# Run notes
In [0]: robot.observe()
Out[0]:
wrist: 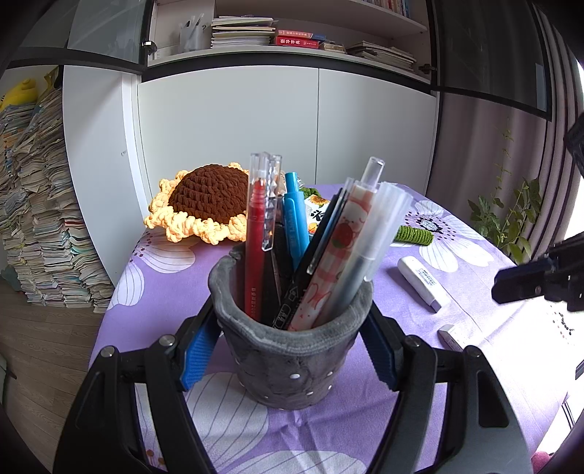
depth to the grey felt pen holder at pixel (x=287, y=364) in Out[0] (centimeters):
7.2
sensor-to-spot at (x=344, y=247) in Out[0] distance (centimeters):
7.9
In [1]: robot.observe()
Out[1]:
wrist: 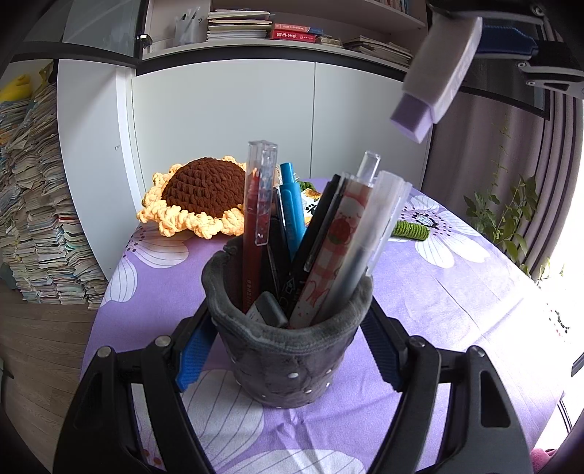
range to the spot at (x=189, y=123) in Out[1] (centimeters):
50.2
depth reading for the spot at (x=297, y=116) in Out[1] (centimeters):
58.1
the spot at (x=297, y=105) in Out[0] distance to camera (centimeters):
56.1
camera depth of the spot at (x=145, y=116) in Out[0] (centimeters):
44.9
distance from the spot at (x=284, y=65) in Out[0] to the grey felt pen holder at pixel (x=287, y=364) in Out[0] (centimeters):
68.6
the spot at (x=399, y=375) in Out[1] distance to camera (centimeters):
6.1
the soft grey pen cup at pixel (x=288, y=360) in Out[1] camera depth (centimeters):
6.8
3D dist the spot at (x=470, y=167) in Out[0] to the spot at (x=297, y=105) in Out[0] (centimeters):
68.9
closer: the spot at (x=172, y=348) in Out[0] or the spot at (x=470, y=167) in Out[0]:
spot at (x=172, y=348) in Out[0]
